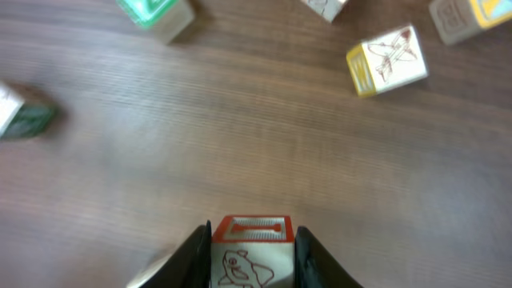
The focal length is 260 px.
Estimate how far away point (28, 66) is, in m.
0.185
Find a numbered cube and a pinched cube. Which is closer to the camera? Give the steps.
Numbered cube: pixel (386, 61), depth ≈ 14.4 cm
Pinched cube: pixel (253, 239), depth ≈ 9.1 cm
Comparison: 9.1 < 14.4
Closer: pinched cube
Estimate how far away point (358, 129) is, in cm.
17.9
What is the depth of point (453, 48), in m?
0.172
